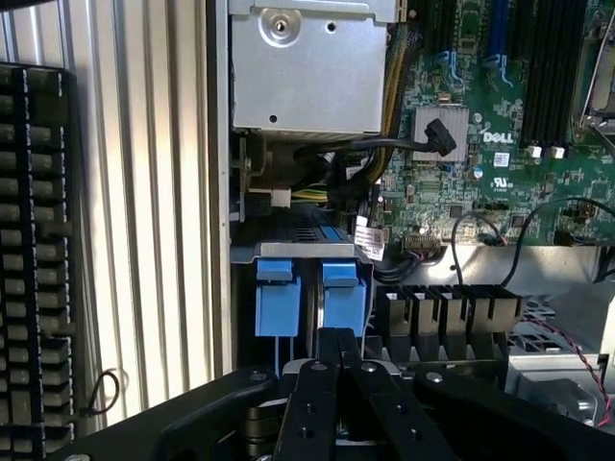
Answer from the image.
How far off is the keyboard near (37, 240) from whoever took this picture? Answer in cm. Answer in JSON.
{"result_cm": 29.0}

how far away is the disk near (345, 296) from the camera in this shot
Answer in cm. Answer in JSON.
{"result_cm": 18.6}

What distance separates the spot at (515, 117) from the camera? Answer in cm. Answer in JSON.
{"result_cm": 31.4}

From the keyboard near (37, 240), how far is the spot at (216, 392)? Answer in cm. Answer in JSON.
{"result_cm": 27.2}

